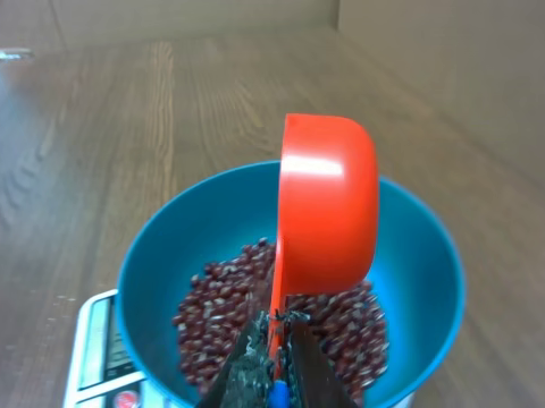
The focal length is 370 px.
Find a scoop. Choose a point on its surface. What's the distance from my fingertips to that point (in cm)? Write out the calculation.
Where the fingertips would meet: pixel (285, 337), depth ≈ 9.5 cm
Scoop: pixel (328, 168), depth ≈ 10.3 cm
Ahead = object depth - fingertip depth = 10.3 - 9.5 = 0.8 cm
Right of the fingertips ≈ 1.2 cm
Down from the fingertips ≈ -4.4 cm
Straight-line distance = √(ahead² + right² + down²) = √(0.8² + 1.2² + (-4.4)²) = 4.6 cm
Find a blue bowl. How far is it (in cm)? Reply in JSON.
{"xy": [219, 215], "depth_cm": 24.8}
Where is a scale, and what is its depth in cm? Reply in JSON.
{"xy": [109, 384], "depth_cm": 22.3}
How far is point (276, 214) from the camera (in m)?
0.263
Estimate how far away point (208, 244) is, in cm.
24.6
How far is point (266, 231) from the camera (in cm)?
26.8
